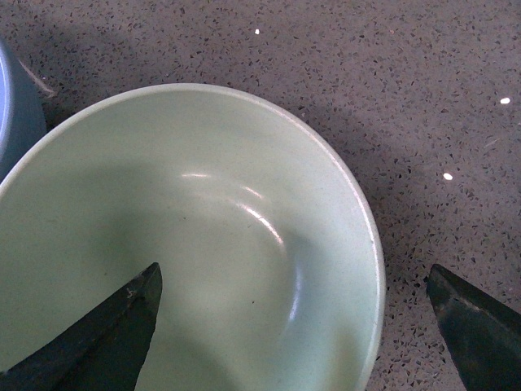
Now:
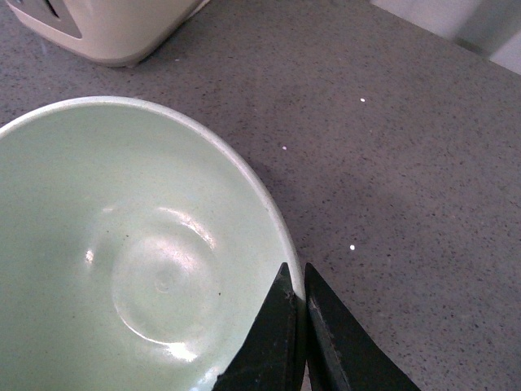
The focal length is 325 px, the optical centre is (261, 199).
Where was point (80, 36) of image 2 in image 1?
out of view
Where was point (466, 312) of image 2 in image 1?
[429, 158]
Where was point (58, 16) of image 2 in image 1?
out of view
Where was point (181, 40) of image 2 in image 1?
out of view
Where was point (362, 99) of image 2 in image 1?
out of view
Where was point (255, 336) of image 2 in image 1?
on the gripper
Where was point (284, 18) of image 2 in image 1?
out of view
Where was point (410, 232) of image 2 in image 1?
[330, 66]
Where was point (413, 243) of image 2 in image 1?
[335, 79]
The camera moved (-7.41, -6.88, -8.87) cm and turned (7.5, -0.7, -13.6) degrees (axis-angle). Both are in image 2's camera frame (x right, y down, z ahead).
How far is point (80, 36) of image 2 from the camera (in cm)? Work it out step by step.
Same point in image 1: out of view, so can't triangulate
Estimated depth ≈ 27.8 cm
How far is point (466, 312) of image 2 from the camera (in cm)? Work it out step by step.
Same point in image 1: (429, 158)
Lens distortion: small
With the camera's turn undone = (429, 158) rotated by (-7.5, 0.7, 13.6) degrees = (434, 242)
Shift in y = 242 - 312 = -70 px
Pixels from centre = 242 - 199 = 43 px
Depth = (focal length * move down - pixels from centre * move ahead) / shift = (325 * (-6.88) - 43 * (-8.87)) / (-70) = (-2236 - (-381.41)) / (-70) = -1854.59 / (-70) = 26.5 cm
